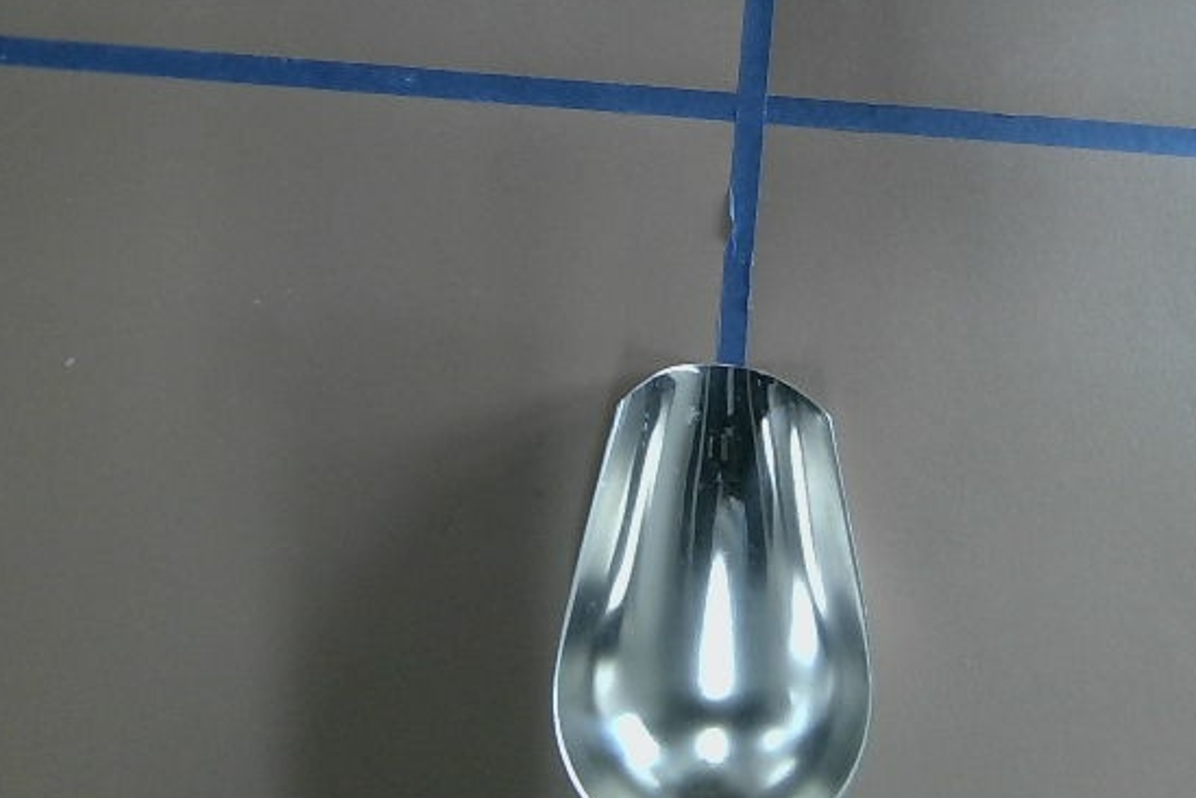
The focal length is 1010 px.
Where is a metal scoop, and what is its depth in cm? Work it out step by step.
Pixel: (715, 676)
Endpoints: (574, 586), (857, 586)
Span in pixels = 857 − 574 = 283 px
Real span ≈ 9.0 cm
Depth = focal length × real span / span in pixels = 1010 × 9.0 / 283 = 32.1 cm
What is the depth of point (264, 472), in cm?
34.3
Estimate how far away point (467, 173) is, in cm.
34.6
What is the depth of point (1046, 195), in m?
0.349
